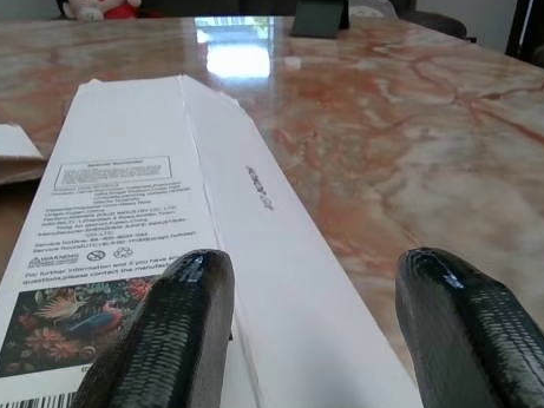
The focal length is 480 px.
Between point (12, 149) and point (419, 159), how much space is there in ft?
0.730

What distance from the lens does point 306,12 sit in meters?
0.681

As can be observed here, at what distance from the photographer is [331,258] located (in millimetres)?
174

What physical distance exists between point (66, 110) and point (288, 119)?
16.9 cm

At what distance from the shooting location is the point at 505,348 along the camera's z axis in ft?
0.202

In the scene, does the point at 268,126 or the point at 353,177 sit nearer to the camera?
the point at 353,177

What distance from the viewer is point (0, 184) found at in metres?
0.249

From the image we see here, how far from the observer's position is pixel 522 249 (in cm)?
19.9

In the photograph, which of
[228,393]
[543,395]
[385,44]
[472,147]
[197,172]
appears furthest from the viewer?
[385,44]

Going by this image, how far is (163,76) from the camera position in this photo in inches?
18.46

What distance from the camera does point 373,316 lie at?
16.4 centimetres

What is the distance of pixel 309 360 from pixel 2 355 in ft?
0.232

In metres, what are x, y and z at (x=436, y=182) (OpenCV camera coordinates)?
(0.089, -0.012, 0.259)

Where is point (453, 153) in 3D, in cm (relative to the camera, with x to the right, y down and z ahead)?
(11.3, -3.1, 29.6)

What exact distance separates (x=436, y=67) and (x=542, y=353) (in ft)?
1.641

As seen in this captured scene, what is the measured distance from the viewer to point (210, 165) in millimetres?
204

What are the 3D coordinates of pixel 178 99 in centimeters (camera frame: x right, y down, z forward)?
(-5.3, -5.9, 27.7)

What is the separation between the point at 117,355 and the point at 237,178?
0.462 ft

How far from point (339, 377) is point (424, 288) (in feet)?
0.128

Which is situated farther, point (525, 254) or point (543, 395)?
point (525, 254)

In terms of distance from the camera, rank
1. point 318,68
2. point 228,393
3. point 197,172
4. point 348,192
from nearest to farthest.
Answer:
1. point 228,393
2. point 197,172
3. point 348,192
4. point 318,68

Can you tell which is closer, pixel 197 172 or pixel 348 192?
pixel 197 172

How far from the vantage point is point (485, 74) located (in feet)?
1.603
